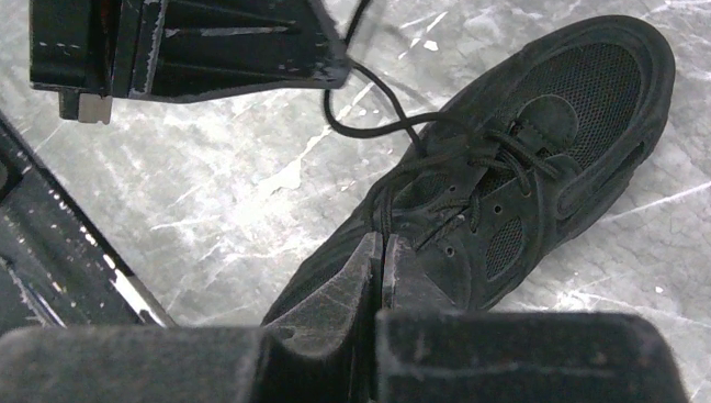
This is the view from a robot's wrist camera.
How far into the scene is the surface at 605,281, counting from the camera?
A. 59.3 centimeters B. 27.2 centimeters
B.
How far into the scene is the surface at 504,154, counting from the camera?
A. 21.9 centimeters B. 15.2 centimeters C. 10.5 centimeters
A.
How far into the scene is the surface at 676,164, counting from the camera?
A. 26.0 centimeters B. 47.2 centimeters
A.
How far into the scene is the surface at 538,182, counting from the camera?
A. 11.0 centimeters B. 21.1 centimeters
B.
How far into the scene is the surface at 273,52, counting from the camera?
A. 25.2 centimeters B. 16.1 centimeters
B.
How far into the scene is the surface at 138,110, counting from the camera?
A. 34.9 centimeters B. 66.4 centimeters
A.
